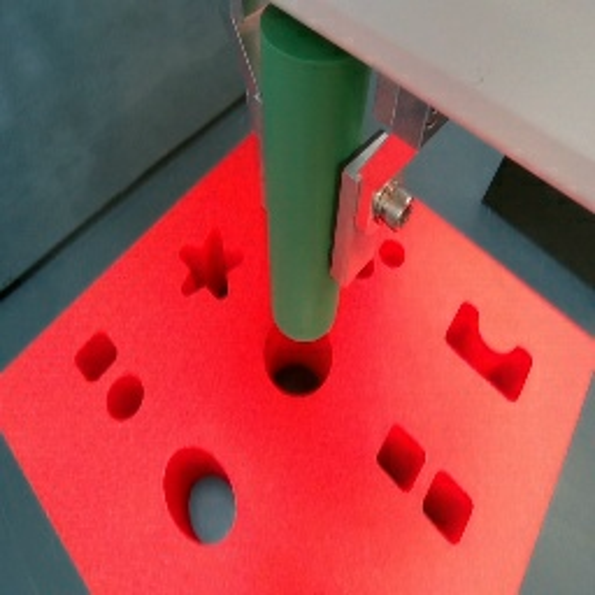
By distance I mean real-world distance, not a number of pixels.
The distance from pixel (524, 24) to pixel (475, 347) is 16.1 cm.
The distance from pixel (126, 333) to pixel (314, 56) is 14.9 cm.
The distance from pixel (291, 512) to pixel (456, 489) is 7.7 cm.
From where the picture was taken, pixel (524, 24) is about 6.3 cm away.
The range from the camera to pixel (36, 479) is 16.3 cm.
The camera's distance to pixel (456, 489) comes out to 16.7 cm.
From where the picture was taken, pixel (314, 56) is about 9.0 cm away.
